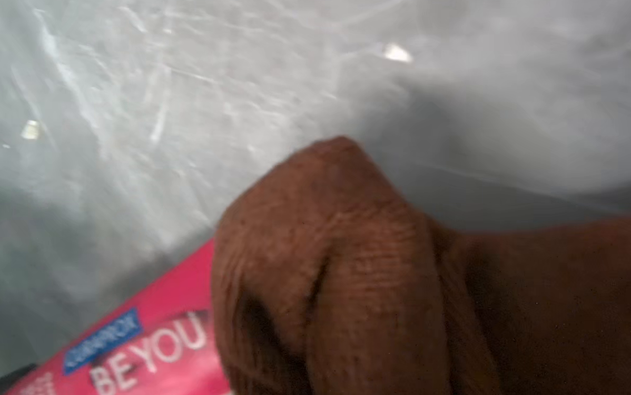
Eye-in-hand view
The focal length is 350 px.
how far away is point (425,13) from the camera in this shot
~88 mm.
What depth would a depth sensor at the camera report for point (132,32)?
~129 mm.
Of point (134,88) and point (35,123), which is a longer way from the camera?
Point (35,123).
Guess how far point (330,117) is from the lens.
~100 mm.
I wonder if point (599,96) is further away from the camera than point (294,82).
No.
